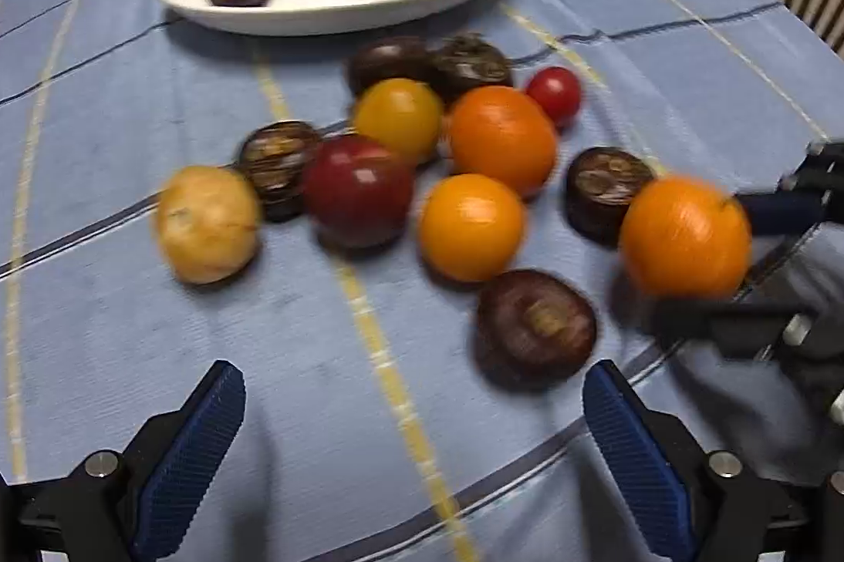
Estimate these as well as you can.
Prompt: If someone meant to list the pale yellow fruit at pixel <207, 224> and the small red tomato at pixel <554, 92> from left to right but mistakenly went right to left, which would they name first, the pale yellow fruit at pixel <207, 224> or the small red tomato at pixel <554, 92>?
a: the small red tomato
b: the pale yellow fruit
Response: a

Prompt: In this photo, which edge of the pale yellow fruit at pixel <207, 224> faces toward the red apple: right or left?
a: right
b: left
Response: a

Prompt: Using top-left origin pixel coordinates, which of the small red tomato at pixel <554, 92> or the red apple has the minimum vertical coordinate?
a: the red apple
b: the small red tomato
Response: b

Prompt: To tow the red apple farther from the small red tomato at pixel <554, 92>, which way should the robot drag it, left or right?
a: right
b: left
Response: b

